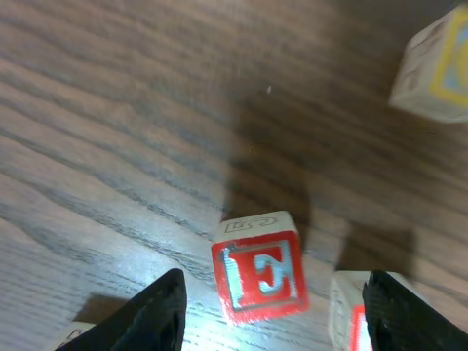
Up or down, and how much, to bring the fingers in line with the block near (256, 248) in the wrist camera picture in cm? Format: JSON Use signs: + is up.

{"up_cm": 0.4}

Project the fingertip-to-block near (256, 248) vector onto the approach axis: how long is it in cm? Format: JSON

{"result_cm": 1.4}

what's the side-to-side gap from the fingers to the block near (256, 248)
Measure in cm. Format: JSON Count right as positive.

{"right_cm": -0.5}

